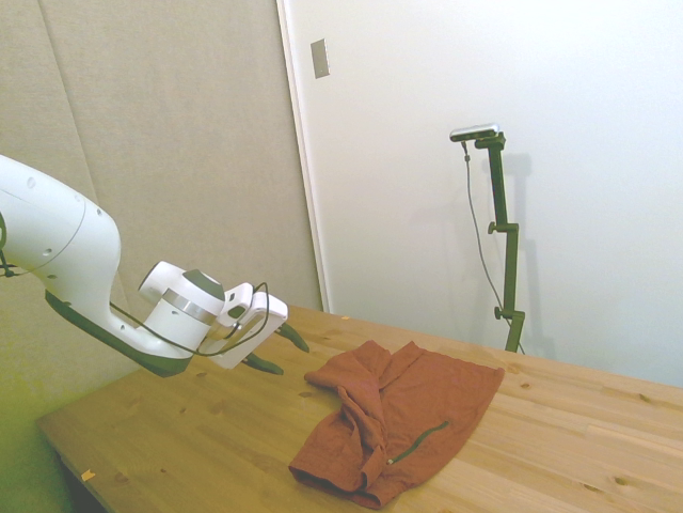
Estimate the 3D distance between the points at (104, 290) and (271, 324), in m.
0.341
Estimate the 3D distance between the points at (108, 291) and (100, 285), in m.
0.020
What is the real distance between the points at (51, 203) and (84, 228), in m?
0.045
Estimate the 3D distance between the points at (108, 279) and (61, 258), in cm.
6.9
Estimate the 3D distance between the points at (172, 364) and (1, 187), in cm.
35.0
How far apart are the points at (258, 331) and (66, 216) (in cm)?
43.5
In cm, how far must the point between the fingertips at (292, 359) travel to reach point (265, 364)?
6.0
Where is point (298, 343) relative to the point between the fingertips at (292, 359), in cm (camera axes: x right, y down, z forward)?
1.6, -4.3, -3.9
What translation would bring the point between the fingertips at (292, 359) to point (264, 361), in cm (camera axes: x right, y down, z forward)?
-6.1, 0.2, -1.0
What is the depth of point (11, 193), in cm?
43.9
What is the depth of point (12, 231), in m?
0.444
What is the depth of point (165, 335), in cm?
66.8
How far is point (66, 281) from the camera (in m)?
0.518
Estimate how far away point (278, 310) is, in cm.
81.7
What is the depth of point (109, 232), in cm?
53.6
